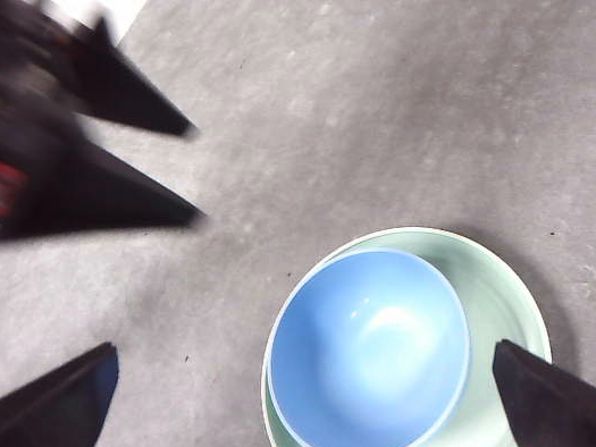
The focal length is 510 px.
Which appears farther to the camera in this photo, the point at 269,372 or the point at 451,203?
the point at 451,203

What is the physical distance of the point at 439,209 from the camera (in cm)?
40.1

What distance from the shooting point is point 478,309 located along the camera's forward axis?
0.347 m

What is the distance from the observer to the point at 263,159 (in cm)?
53.8

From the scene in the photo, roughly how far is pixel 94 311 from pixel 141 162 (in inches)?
7.90

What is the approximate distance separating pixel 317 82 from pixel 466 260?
283mm

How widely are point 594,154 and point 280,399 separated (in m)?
0.274

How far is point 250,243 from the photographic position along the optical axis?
0.488 meters

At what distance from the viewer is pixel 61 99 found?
0.712ft

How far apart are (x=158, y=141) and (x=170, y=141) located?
0.080 feet

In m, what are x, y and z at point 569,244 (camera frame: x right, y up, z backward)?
(0.179, -0.014, -0.337)

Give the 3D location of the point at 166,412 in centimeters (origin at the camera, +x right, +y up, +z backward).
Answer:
(-11.4, -16.3, -44.1)

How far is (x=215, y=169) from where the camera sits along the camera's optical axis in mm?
574

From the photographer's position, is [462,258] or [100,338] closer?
[462,258]

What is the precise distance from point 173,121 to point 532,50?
0.310 metres

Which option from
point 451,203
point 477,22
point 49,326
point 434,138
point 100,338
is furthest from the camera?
point 49,326

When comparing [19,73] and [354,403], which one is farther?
[354,403]

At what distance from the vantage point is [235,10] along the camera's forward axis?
2.361ft

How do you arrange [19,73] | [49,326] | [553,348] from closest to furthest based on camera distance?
[19,73] → [553,348] → [49,326]

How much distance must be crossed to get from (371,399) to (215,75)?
472 millimetres

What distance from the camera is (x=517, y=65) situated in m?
0.429

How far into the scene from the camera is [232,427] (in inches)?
15.85

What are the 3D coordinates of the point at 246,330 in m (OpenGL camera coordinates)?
(-0.044, -0.093, -0.440)
